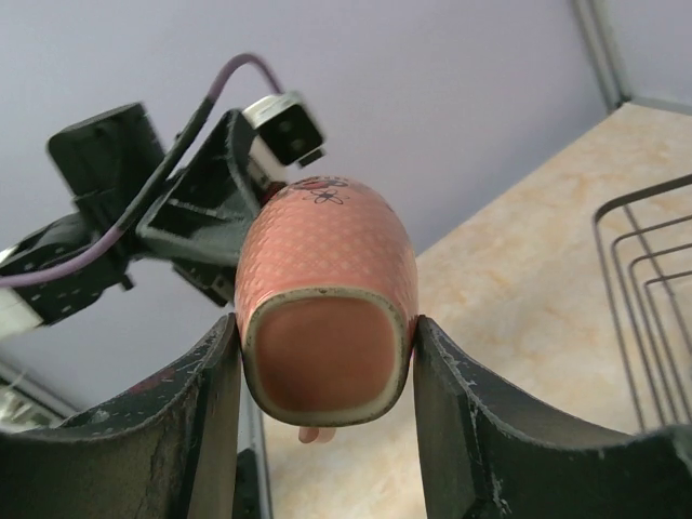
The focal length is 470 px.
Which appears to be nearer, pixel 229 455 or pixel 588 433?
pixel 588 433

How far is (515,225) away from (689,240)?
0.690 feet

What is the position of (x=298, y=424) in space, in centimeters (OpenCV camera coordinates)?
(-1.3, 4.5, 12.8)

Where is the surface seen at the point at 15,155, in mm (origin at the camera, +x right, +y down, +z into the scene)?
(-428, -135, 600)

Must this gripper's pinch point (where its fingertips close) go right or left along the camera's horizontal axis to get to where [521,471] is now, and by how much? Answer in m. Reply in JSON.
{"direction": "right", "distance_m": 0.024}

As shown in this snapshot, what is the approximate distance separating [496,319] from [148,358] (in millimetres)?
563

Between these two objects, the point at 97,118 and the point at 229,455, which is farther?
the point at 97,118

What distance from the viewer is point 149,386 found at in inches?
3.56

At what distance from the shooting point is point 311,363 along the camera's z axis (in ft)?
0.401

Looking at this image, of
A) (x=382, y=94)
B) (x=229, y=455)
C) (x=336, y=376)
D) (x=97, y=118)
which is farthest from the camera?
(x=382, y=94)

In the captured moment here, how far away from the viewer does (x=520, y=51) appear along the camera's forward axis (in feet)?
2.257

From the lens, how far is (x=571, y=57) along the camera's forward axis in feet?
2.331

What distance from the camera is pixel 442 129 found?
715mm

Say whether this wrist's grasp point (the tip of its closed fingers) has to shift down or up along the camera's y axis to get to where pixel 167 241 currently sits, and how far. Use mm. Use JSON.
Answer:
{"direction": "up", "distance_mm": 31}

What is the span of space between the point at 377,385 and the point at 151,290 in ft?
2.216

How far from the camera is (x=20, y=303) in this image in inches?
13.43

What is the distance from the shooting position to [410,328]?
0.125 metres

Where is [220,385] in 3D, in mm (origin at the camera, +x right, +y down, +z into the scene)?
(-24, 24, 90)

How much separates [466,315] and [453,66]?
0.362 metres

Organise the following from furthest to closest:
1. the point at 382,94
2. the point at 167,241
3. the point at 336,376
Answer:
the point at 382,94, the point at 167,241, the point at 336,376

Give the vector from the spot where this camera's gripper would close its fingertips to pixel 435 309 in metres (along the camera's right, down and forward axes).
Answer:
(0.122, 0.045, 0.471)

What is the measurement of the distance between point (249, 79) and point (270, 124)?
1.076ft

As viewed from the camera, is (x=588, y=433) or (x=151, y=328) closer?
(x=588, y=433)

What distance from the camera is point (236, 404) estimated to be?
10.3cm

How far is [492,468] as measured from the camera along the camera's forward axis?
64 mm

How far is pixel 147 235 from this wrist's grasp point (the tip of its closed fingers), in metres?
0.151
